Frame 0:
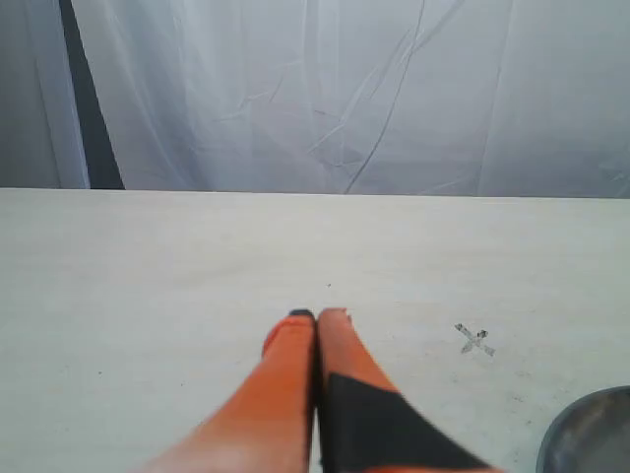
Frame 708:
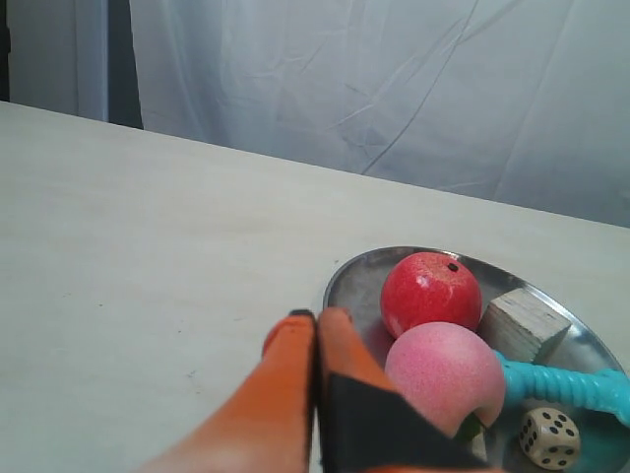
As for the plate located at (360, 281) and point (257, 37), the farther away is point (257, 37).
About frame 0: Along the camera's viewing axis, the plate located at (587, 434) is 329 millimeters out.
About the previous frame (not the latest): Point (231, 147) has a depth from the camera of 810 millimeters.
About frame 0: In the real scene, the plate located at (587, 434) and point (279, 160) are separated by 601 millimeters, point to point.
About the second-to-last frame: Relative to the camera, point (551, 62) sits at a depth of 769 millimeters.
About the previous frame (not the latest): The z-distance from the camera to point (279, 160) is 824 millimeters.
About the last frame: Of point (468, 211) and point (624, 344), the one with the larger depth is point (468, 211).
